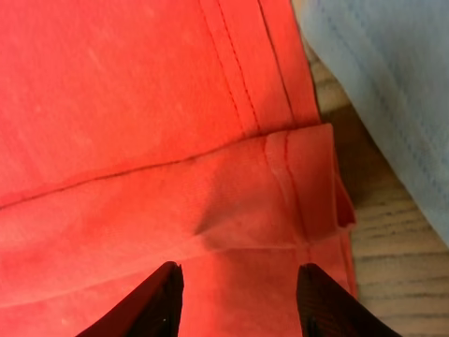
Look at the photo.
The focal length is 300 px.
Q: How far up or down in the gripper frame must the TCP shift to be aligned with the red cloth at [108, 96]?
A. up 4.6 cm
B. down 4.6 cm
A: A
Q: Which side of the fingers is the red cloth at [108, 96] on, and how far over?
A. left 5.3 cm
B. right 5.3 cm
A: A
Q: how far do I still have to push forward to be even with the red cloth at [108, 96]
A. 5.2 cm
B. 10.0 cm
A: A
